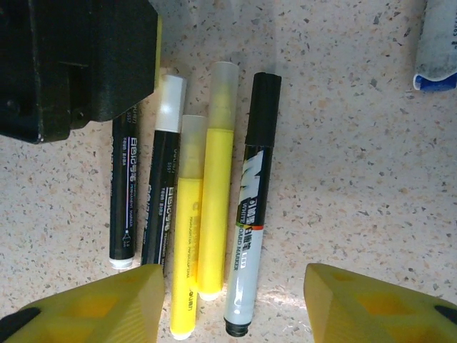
Does nudging the black cap located at (264,100) on its left side, as the camera sees it, move it closer or farther, relative to the white cap located at (171,96)?
Options: farther | closer
Answer:
farther
To carry the black cap located at (264,100) over to the white cap located at (171,96), should the arm head toward the right side of the frame?
Options: yes | no
Answer:
no
